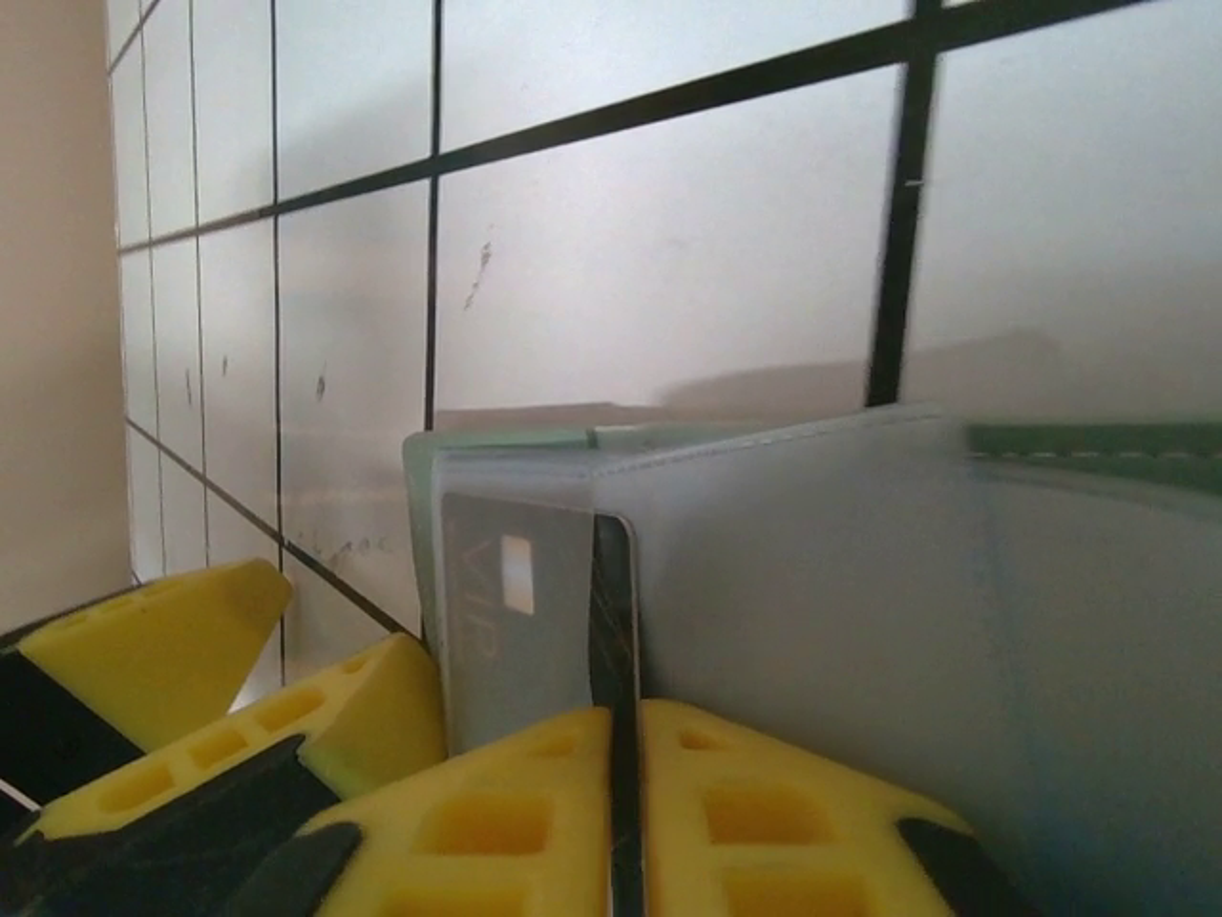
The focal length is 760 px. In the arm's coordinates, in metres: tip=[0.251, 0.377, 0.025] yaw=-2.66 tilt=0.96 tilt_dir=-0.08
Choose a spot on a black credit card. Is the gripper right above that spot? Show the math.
Black credit card: pixel (615, 612)
Spot straight below the gripper: (697, 721)
Error right in the image ≈ -0.010 m
Error up in the image ≈ 0.015 m
Image right, in the arm's axes = (cos(yaw), sin(yaw)) = (cos(-2.66), sin(-2.66)) = (-0.886, -0.463)
Image up, in the arm's axes = (-sin(yaw), cos(yaw)) = (0.463, -0.886)
Move = error right × image right + error up × image up = -0.010 × (-0.886, -0.463) + 0.015 × (0.463, -0.886) = (0.016, -0.009) m
Goal = tip + move = (0.251, 0.377) + (0.016, -0.009) = (0.267, 0.368) m
Distance to move = √(0.016² + (-0.009)²) = 0.018 m
Lined up (within 0.02 m)? 0.018 < 0.02, so yes
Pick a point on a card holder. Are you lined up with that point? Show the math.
Card holder: pixel (821, 574)
Spot straight below the gripper: (697, 721)
Error right in the image ≈ 0.021 m
Error up in the image ≈ 0.022 m
Image right, in the arm's axes = (cos(yaw), sin(yaw)) = (cos(-2.66), sin(-2.66)) = (-0.886, -0.463)
Image up, in the arm's axes = (-sin(yaw), cos(yaw)) = (0.463, -0.886)
Move = error right × image right + error up × image up = 0.021 × (-0.886, -0.463) + 0.022 × (0.463, -0.886) = (-0.008, -0.029) m
Goal = tip + move = (0.251, 0.377) + (-0.008, -0.029) = (0.243, 0.348) m
Distance to move = √((-0.008)² + (-0.029)²) = 0.030 m
Lined up (within 0.02 m)? 0.030 ≥ 0.02, so no
